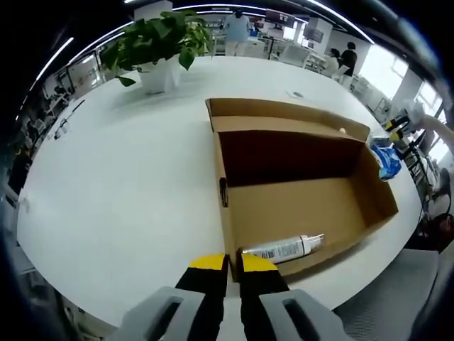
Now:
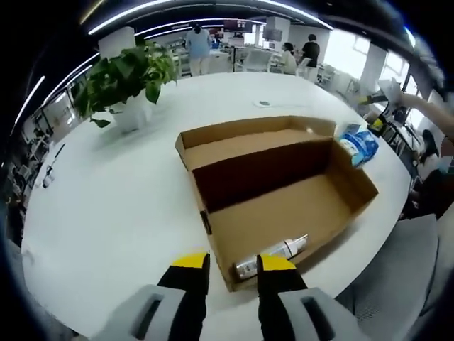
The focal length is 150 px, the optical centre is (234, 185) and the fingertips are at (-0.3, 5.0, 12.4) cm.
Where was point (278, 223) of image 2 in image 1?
[297, 215]
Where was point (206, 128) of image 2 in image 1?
[237, 100]
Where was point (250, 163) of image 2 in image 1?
[280, 144]
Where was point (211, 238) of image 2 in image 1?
[226, 211]
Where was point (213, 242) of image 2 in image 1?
[228, 216]
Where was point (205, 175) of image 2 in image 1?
[231, 142]
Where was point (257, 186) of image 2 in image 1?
[281, 171]
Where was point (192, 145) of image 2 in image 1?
[219, 114]
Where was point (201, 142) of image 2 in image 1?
[229, 113]
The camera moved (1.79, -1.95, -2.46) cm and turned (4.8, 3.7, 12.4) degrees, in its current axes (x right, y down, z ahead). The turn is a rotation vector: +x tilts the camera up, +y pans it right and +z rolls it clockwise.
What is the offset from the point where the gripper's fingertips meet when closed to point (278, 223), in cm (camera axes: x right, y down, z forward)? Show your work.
Match in image 1: (297, 215)
Lens distortion: too large to triangulate
Depth ≈ 24.2 cm
Right of the camera ≈ 7.5 cm
Down from the camera ≈ 6.5 cm
From the fingertips = (right, down, depth) - fingertips = (7.5, 6.5, 24.2) - (-0.3, 5.0, 12.4) = (7.8, 1.5, 11.8) cm
Is that point where the fingertips would close? no
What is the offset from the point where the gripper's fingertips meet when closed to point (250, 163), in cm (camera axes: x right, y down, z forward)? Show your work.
Match in image 1: (280, 144)
Lens distortion: too large to triangulate
Depth ≈ 22.7 cm
Right of the camera = (x - centre x) × depth / focal length = (250 - 234) × 22.7 / 150 = 2.4 cm
Down from the camera = (y - centre y) × depth / focal length = (163 - 185) × 22.7 / 150 = -3.3 cm
From the fingertips = (right, down, depth) - fingertips = (2.4, -3.3, 22.7) - (-0.3, 5.0, 12.4) = (2.7, -8.3, 10.3) cm
Is that point where the fingertips would close? no
